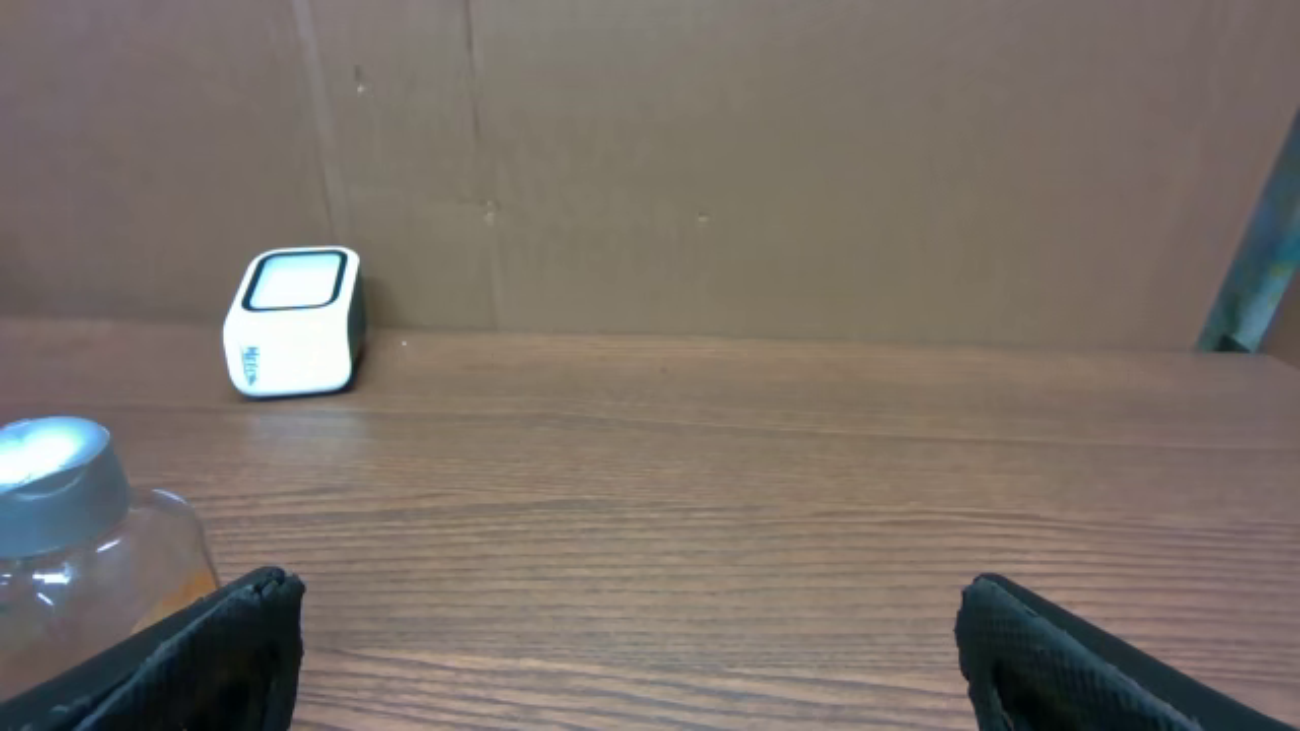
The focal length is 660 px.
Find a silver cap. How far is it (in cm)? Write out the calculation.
Position in the image: (66, 490)
Endpoints: (64, 547), (65, 417)
Size in pixels = √((65 − 64)² + (547 − 417)²) = 130 px
Real size ≈ 3.4 cm
Depth = focal length × real size ÷ size in pixels = 660 × 3.4 ÷ 130 = 17.3 cm
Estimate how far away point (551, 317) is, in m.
0.640
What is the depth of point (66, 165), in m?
0.609
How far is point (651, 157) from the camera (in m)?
0.570
